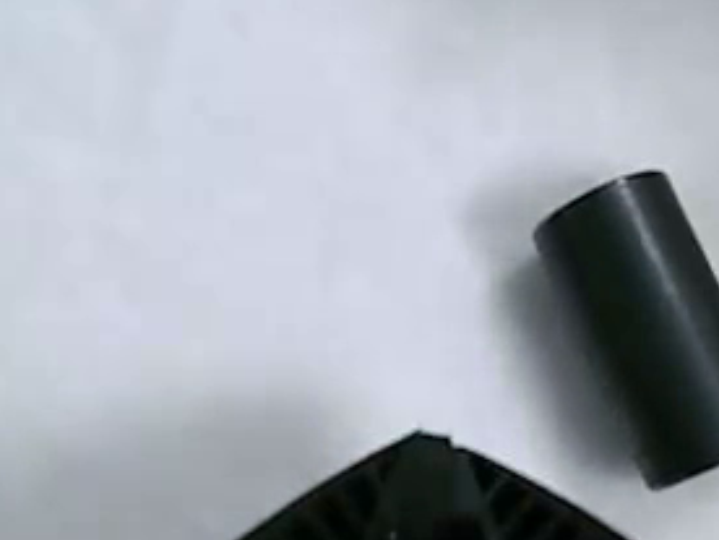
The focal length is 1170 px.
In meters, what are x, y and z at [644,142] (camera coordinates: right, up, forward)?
(0.037, 0.017, 0.152)

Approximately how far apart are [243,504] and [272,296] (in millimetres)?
27

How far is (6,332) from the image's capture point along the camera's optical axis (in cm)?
15.8

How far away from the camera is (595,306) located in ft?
0.446

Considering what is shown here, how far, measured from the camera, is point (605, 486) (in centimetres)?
14.4

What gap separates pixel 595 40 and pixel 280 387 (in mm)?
62

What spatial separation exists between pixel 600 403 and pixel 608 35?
0.161ft

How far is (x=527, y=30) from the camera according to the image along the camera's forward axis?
0.157 m

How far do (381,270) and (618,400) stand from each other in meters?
0.036

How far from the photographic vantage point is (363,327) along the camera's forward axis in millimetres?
152

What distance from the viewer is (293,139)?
15.8 cm

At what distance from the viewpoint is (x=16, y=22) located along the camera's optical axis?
166 mm

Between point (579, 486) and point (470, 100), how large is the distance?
52 millimetres

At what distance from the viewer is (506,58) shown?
0.513ft

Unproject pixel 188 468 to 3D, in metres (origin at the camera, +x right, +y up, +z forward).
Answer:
(-0.021, -0.025, 0.151)

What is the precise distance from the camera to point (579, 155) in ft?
0.500

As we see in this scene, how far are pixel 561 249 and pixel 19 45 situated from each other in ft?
0.257

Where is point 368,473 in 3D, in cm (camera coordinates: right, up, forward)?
(0.1, -2.1, 12.2)
